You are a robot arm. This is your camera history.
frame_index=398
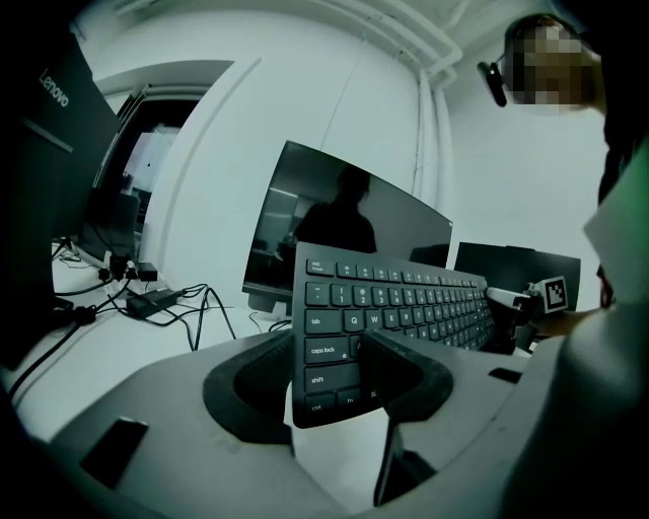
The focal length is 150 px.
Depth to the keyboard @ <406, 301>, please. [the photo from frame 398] around 11 centimetres
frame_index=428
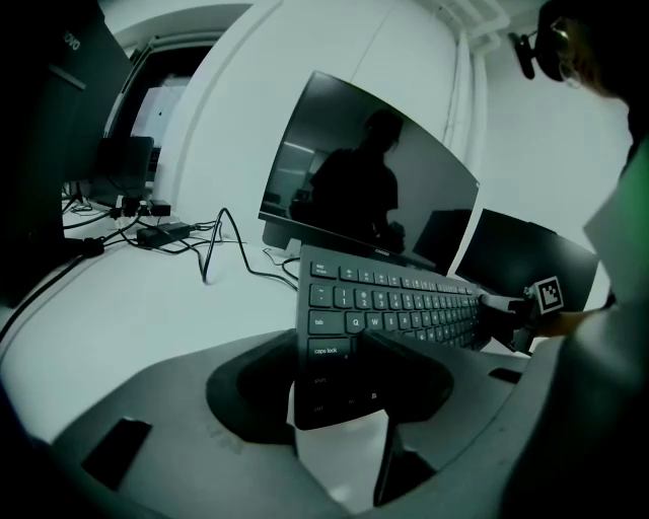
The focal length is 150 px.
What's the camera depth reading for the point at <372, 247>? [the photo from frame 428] around 37 centimetres
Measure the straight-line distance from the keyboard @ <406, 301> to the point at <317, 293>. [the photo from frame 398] around 7 centimetres
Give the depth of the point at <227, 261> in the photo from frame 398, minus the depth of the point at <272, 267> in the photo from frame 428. 12 centimetres
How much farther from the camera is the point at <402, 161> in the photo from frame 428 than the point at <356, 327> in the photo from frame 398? 22 centimetres
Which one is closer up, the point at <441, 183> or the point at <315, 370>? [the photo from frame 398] the point at <315, 370>
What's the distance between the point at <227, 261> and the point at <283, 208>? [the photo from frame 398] around 32 centimetres
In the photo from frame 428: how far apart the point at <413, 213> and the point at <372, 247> around 15 centimetres
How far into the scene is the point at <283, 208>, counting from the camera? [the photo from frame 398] around 32 centimetres
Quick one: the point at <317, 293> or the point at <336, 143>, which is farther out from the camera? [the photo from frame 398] the point at <336, 143>
